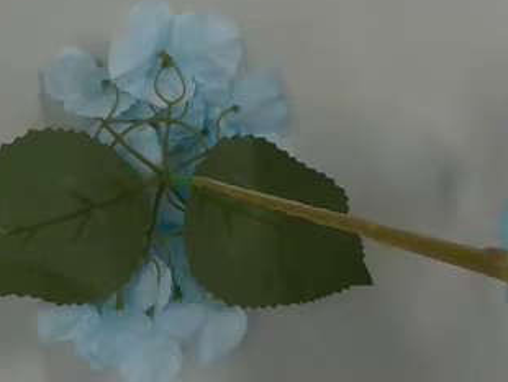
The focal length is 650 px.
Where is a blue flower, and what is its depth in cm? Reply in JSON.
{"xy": [204, 51], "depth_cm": 32.5}
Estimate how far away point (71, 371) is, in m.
0.34
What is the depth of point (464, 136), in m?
0.44
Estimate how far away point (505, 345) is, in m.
0.45
